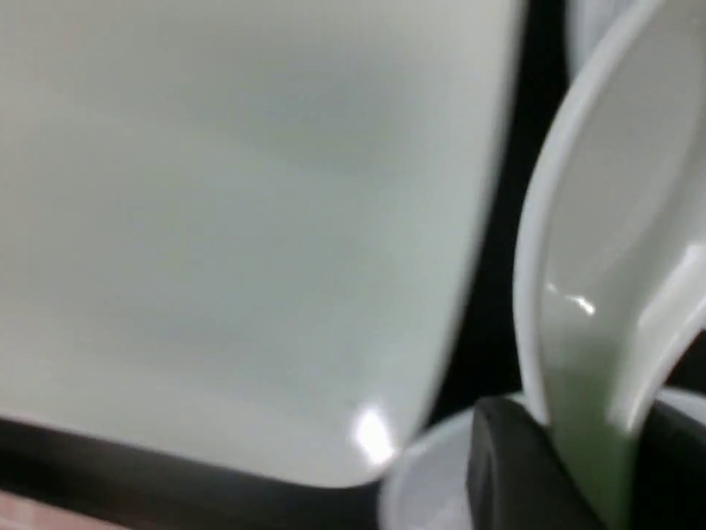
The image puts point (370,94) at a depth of 17.5cm.
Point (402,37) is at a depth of 16.8cm.
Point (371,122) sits 17.9cm from the camera.
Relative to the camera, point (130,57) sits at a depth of 17.2cm.
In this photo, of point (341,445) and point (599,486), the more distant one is point (341,445).
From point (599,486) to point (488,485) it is 2.2cm.
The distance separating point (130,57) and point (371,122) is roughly 6.5cm.
